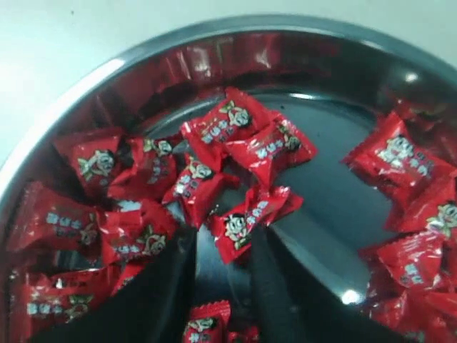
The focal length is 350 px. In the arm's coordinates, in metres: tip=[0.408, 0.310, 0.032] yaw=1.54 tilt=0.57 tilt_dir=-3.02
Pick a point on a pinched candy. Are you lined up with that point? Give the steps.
Pinched candy: pixel (208, 319)
Where the gripper would land: (231, 247)
Error right in the picture ≈ -0.009 m
Error up in the picture ≈ -0.027 m
Picture right, in the arm's axes = (cos(yaw), sin(yaw)) = (cos(1.54), sin(1.54)) = (0.031, 1.000)
Picture up, in the arm's axes = (-sin(yaw), cos(yaw)) = (-1.000, 0.031)
Move = error right × picture right + error up × picture up = -0.009 × (0.031, 1.000) + (-0.027) × (-1.000, 0.031) = (0.027, -0.010) m
New position = tip + move = (0.408, 0.310) + (0.027, -0.010) = (0.435, 0.300) m
Distance to move = √(0.027² + (-0.010)²) = 0.029 m
Lined up (within 0.02 m)? 0.029 ≥ 0.02, so no
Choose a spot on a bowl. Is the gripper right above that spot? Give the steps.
Bowl: pixel (330, 74)
Where the gripper would land: (231, 247)
Error right in the picture ≈ 0.046 m
Error up in the picture ≈ 0.080 m
Picture right, in the arm's axes = (cos(yaw), sin(yaw)) = (cos(1.54), sin(1.54)) = (0.031, 1.000)
Picture up, in the arm's axes = (-sin(yaw), cos(yaw)) = (-1.000, 0.031)
Move = error right × picture right + error up × picture up = 0.046 × (0.031, 1.000) + 0.080 × (-1.000, 0.031) = (-0.079, 0.048) m
New position = tip + move = (0.408, 0.310) + (-0.079, 0.048) = (0.329, 0.358) m
Distance to move = √((-0.079)² + 0.048²) = 0.092 m
Lined up (within 0.02 m)? 0.092 ≥ 0.02, so no
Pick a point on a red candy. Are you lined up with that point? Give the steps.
Red candy: pixel (240, 116)
Where the gripper would land: (231, 247)
Error right in the picture ≈ 0.002 m
Error up in the picture ≈ 0.059 m
Picture right, in the arm's axes = (cos(yaw), sin(yaw)) = (cos(1.54), sin(1.54)) = (0.031, 1.000)
Picture up, in the arm's axes = (-sin(yaw), cos(yaw)) = (-1.000, 0.031)
Move = error right × picture right + error up × picture up = 0.002 × (0.031, 1.000) + 0.059 × (-1.000, 0.031) = (-0.059, 0.004) m
New position = tip + move = (0.408, 0.310) + (-0.059, 0.004) = (0.349, 0.314) m
Distance to move = √((-0.059)² + 0.004²) = 0.059 m
Lined up (within 0.02 m)? 0.059 ≥ 0.02, so no
